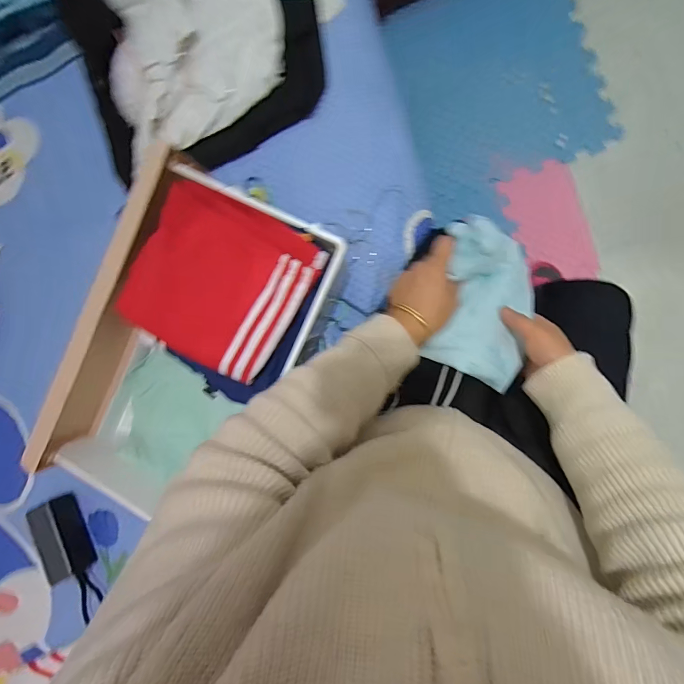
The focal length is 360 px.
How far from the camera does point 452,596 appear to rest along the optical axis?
167mm

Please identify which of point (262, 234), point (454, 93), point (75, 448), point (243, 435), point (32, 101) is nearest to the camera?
point (243, 435)

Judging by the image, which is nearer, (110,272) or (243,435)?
(243,435)

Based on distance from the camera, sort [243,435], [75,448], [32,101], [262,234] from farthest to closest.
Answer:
[32,101]
[75,448]
[262,234]
[243,435]

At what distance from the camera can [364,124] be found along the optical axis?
1.820 ft

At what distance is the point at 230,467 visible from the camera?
28.6cm

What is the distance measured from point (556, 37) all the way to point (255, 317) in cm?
110.2

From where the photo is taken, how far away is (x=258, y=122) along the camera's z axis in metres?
0.57

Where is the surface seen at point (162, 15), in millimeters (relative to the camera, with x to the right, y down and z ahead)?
(-278, -508, 565)

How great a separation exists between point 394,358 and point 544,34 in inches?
42.82

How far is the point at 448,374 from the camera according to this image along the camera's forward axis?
44.6cm

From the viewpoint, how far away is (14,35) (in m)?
0.64

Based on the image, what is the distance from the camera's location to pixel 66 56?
66.5 cm

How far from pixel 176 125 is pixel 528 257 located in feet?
2.75

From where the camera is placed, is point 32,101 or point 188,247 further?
point 32,101

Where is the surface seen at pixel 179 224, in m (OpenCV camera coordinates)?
(-0.207, -0.150, 0.463)

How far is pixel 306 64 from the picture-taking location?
554mm

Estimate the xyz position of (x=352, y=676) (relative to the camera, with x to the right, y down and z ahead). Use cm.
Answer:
(0.5, 14.9, 16.2)

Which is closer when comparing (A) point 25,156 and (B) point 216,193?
(B) point 216,193

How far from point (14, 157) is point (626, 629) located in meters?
0.96

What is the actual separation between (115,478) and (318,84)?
2.277ft

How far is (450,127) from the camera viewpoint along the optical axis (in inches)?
36.75

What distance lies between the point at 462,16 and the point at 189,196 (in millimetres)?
979
